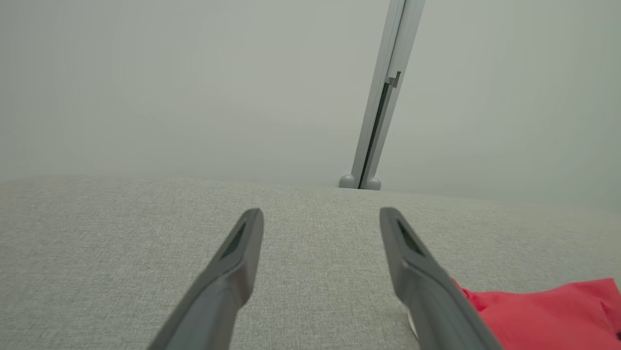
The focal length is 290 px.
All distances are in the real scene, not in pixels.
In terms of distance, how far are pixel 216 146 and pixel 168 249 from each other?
1.425 feet

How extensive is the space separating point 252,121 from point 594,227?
64.9 cm

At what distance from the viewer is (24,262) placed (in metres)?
0.22

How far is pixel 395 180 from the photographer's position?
0.74 meters

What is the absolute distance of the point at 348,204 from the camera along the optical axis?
35.8cm

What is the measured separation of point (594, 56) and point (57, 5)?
1.12m

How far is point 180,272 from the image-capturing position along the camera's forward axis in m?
0.23

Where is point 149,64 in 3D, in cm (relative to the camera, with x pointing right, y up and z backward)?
(-30.2, 20.7, -57.2)

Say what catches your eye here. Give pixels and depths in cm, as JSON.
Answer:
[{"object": "garment", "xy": [544, 332], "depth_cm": 15.2}]

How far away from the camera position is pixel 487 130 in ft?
2.31

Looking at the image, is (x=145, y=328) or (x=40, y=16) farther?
(x=40, y=16)

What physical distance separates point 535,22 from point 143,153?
35.41 inches

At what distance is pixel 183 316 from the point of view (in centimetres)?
6.3

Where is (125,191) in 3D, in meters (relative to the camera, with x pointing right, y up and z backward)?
(-0.206, -0.019, -0.332)

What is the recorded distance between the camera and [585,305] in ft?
0.62

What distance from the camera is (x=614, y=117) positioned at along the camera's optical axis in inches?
28.08

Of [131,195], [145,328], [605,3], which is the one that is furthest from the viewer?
[605,3]

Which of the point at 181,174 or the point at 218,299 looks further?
the point at 181,174
